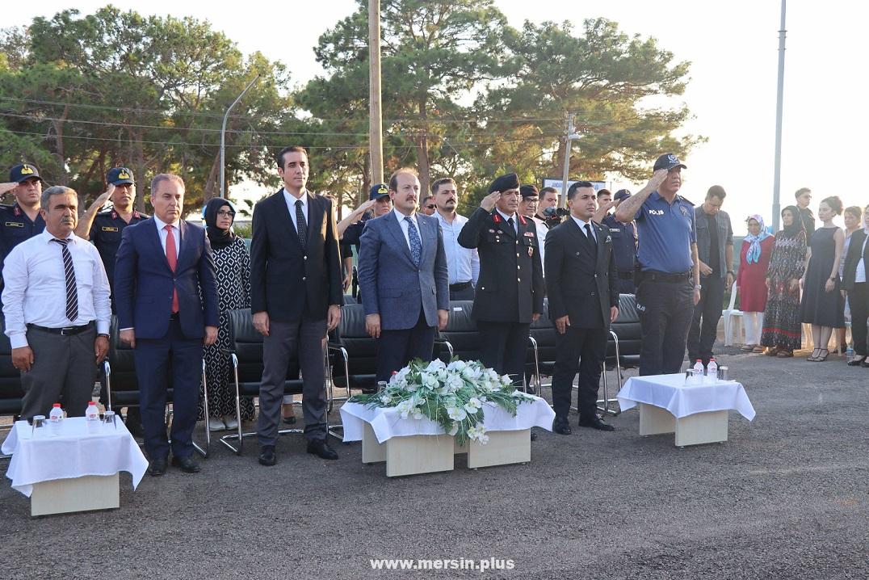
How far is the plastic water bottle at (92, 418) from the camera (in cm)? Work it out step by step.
Edges: (91, 400), (94, 432)
Actual size ~ 18.3 cm
Size in pixels = sqrt((94 - 91)**2 + (432 - 400)**2) = 32 px
Focal length ~ 850 px
Distance = focal length * actual size / size in pixels = 850 * 18.3 / 32 = 486.1 cm
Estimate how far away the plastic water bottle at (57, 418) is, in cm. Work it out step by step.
Edges: (59, 402), (53, 434)
Actual size ~ 17.8 cm
Size in pixels = sqrt((59 - 53)**2 + (434 - 402)**2) = 33 px
Distance = focal length * actual size / size in pixels = 850 * 17.8 / 33 = 458.5 cm
